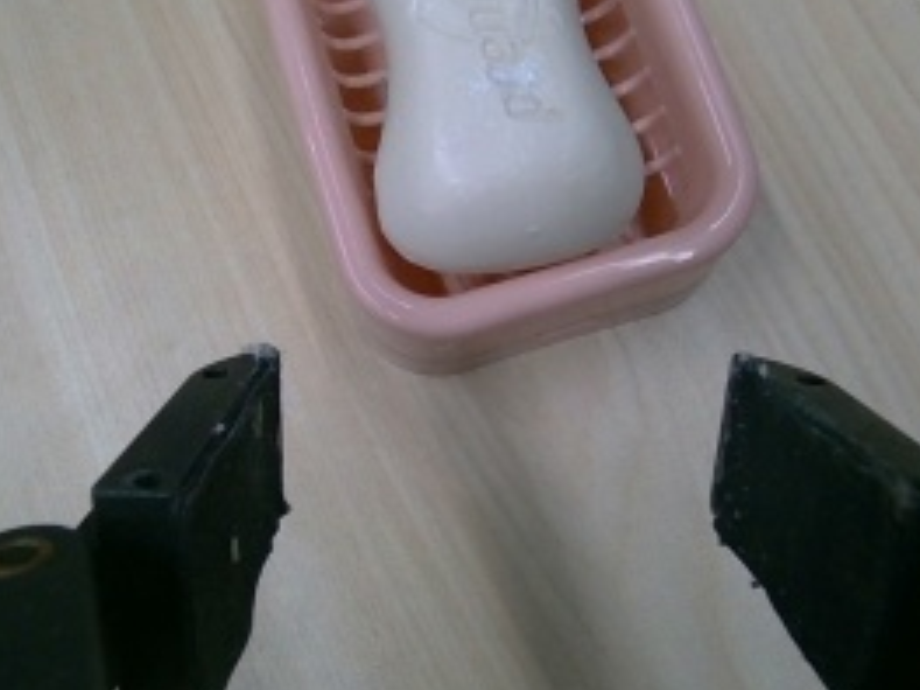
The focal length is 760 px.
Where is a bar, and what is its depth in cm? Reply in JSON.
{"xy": [498, 99], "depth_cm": 13.3}
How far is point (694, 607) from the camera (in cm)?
16.3
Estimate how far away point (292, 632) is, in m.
0.165
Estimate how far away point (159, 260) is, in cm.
18.1
